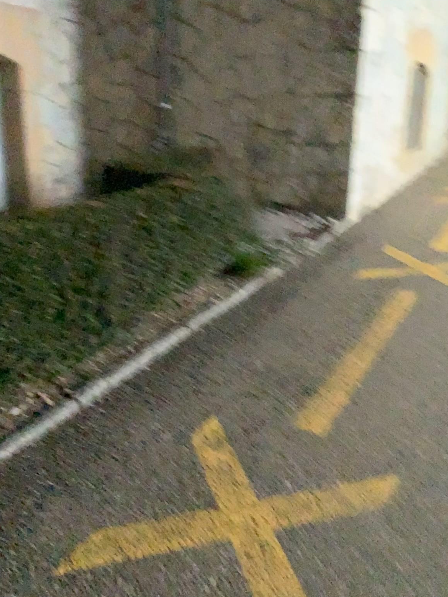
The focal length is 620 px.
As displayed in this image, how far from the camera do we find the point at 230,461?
7.51 feet

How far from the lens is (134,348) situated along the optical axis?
3.12 metres

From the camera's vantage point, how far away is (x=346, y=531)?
2022 mm

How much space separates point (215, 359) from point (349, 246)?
7.34ft

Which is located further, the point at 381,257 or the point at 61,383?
the point at 381,257

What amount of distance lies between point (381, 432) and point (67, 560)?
1363mm

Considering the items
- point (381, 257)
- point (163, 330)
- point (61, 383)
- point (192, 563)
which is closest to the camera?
point (192, 563)

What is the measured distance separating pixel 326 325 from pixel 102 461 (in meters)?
1.76

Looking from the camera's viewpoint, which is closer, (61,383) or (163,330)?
(61,383)

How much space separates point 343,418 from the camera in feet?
8.84

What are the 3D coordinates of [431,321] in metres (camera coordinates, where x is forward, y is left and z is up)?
(3.78, -1.26, -0.14)

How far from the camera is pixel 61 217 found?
275cm

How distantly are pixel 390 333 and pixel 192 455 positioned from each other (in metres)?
1.61

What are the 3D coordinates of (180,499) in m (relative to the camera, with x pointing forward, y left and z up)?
(2.17, 0.15, -0.71)

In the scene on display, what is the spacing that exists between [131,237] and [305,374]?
1118mm

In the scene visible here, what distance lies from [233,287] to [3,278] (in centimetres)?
186

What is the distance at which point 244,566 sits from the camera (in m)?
1.87

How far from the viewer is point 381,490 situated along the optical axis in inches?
85.8

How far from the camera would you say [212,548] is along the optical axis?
6.27ft

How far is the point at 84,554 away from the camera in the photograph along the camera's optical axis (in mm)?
1893

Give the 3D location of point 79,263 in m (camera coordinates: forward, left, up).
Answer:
(2.63, 0.62, 0.15)

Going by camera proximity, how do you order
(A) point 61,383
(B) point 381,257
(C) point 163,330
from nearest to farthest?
(A) point 61,383 < (C) point 163,330 < (B) point 381,257
